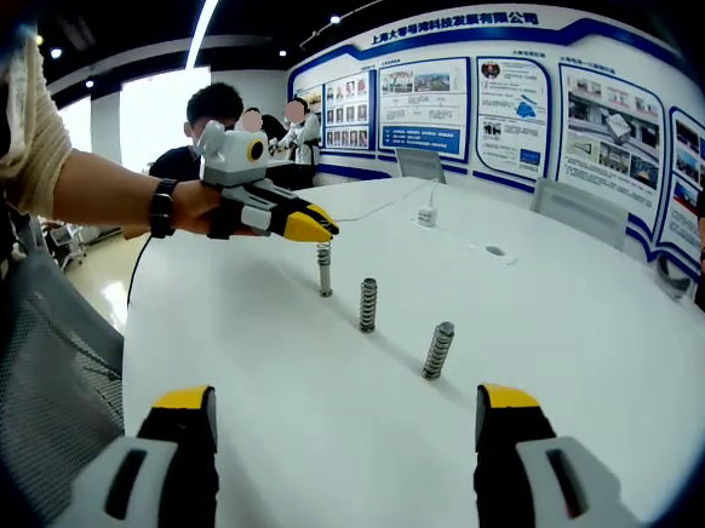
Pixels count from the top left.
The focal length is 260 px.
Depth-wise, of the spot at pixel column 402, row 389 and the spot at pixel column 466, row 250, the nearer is the spot at pixel column 402, row 389.
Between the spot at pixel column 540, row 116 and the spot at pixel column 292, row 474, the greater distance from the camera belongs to the spot at pixel column 540, row 116.
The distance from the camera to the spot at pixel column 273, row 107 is three hundred ninety-two centimetres.
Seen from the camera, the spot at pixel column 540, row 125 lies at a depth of one hundred thirty-five centimetres.
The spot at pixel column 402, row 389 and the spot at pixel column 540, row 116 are two hundred twenty-one centimetres apart.
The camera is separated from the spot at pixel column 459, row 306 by twenty-nine centimetres.
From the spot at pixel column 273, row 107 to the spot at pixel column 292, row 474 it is five hundred eight centimetres.
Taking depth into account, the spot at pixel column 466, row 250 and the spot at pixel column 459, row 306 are nineteen centimetres apart.
